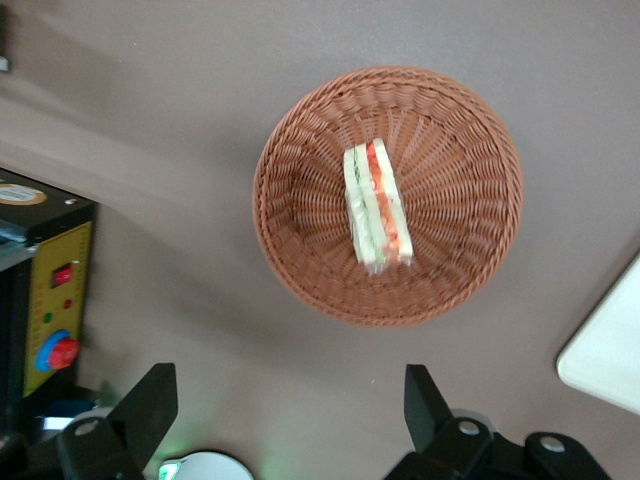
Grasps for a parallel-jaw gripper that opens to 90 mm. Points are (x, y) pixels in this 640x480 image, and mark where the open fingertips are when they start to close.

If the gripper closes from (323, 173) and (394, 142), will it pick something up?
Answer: No

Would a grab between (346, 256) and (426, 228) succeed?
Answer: Yes

